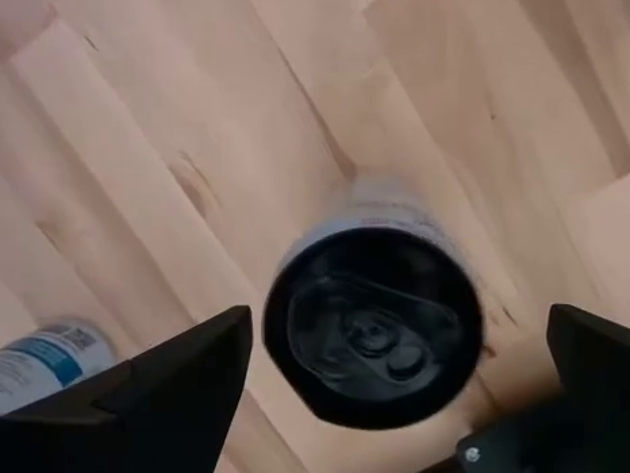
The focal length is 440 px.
how much do i slide the jaws over and up or down so they're lined up on the white can at pixel (x=62, y=353)
Use centimetres. A rough figure will do. Answer in JSON. Count left and up as positive.
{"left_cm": 18, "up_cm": -9}

From the tips of the fingers, how far forward along the approach axis is the white can at pixel (x=62, y=353)? Use centimetres. A rough figure will do. Answer in JSON.
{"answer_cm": 11}

